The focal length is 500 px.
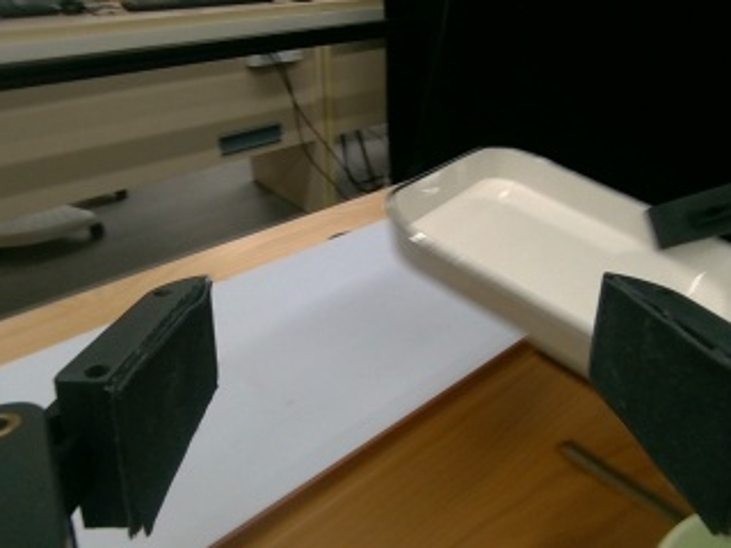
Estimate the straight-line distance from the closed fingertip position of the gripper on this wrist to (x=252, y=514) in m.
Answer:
0.189

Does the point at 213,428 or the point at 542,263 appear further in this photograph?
the point at 213,428

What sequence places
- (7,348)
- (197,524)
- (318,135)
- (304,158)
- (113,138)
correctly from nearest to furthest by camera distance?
(197,524), (7,348), (113,138), (318,135), (304,158)

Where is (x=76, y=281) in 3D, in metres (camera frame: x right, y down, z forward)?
(-0.883, 0.024, 1.473)

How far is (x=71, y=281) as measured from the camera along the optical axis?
4.833 feet

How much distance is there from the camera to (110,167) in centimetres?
126.4

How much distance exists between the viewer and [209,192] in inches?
79.46

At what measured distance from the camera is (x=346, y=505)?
0.249 metres

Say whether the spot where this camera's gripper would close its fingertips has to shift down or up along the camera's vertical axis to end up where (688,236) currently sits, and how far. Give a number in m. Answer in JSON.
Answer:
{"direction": "up", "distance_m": 0.026}

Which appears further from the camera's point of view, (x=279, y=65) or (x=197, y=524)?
(x=279, y=65)

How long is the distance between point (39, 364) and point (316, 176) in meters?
1.457

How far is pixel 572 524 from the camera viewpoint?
0.242m

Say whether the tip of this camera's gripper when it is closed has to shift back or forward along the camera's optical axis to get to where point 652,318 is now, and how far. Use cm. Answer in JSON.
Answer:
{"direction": "back", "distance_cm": 3.3}

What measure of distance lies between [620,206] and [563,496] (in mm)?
158

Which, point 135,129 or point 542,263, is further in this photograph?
point 135,129

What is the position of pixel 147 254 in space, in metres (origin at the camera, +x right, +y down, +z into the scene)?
(-0.723, -0.065, 1.608)

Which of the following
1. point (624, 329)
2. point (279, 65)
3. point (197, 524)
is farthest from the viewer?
point (279, 65)

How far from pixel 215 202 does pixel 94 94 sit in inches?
31.64

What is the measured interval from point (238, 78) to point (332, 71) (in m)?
0.311

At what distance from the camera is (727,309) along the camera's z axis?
25.1 cm

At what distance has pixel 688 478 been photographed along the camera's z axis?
74 millimetres

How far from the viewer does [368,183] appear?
186.3cm

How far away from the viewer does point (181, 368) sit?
81 millimetres

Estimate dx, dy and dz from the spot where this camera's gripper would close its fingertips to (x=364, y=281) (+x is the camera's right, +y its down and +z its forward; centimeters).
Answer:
(-0.8, 0.0, 31.2)

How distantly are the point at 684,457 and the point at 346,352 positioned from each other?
0.285 m

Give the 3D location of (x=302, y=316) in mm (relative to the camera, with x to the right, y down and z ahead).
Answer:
(-50, 33, 386)

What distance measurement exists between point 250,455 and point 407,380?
111 mm
